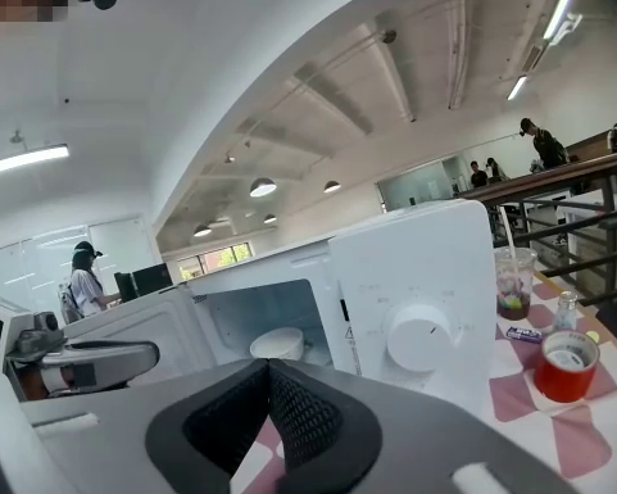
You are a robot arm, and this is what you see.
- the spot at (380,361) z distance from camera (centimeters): 12.7
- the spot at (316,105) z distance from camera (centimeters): 331.7
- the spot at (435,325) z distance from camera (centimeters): 10.0
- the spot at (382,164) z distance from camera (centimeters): 477.6
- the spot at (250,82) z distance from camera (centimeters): 108.8
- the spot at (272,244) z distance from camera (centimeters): 517.2
